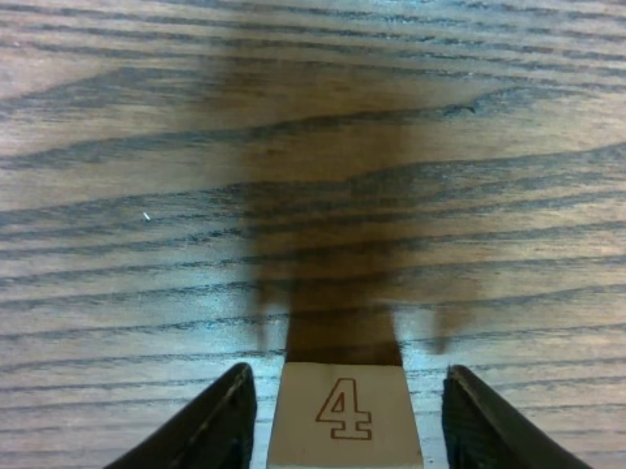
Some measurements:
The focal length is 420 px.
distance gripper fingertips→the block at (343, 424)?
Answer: Around 0.9 cm, I'd say.
